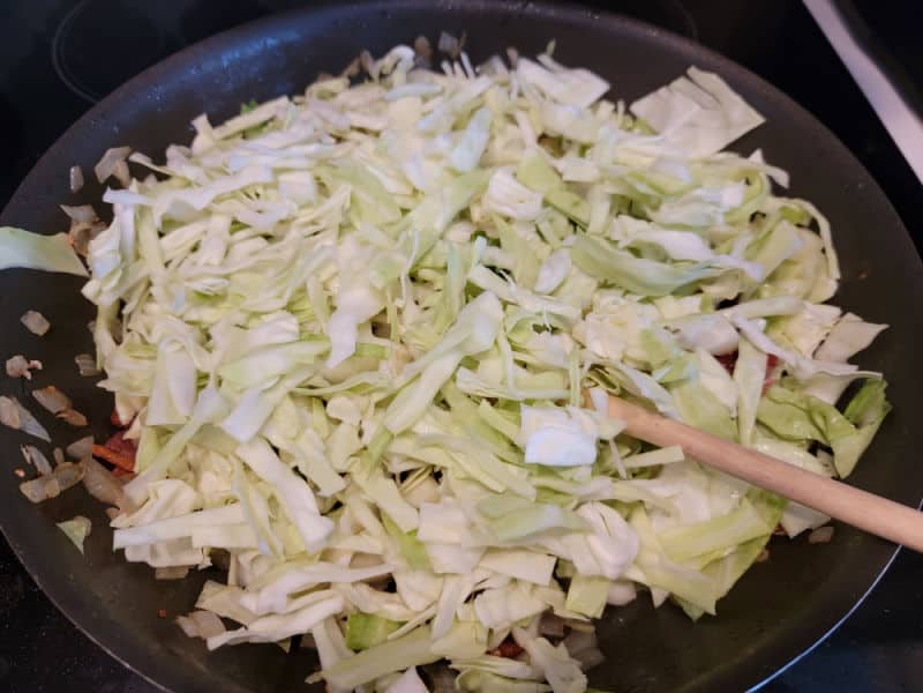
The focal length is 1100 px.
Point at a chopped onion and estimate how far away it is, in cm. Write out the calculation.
Location: (52, 483)
Endpoints: (23, 494), (82, 470)
Size in pixels = √((82 - 23)² + (494 - 470)²) = 64 px
Physical size ≈ 2.1 cm
Distance from the camera = focal length × physical size / size in pixels = 1100 × 2.1 / 64 = 36.1 cm
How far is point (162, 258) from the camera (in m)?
0.41
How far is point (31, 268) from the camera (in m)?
0.40
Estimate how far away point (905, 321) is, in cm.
38.8
